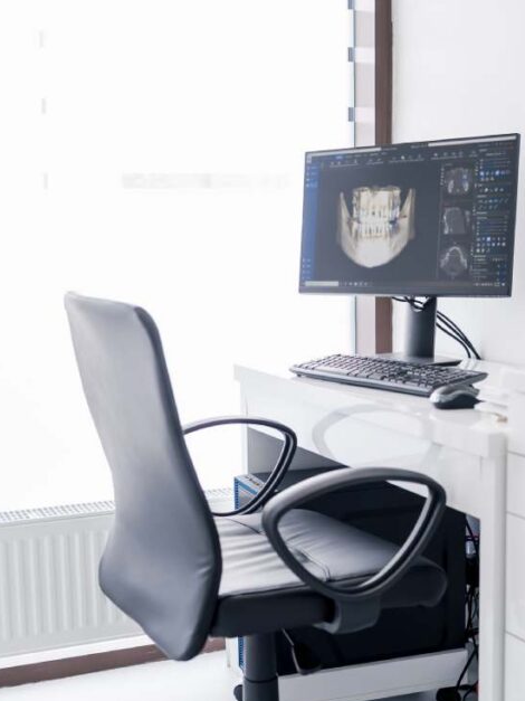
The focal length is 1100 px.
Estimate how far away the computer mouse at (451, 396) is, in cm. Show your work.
Edge pixels: (430, 398), (478, 398)
Physical span ≈ 8.5 cm
Span in the image = 478 - 430 = 48 px
Distance from the camera = focal length · physical span / span in the image = 1100 · 8.5 / 48 = 194.8 cm
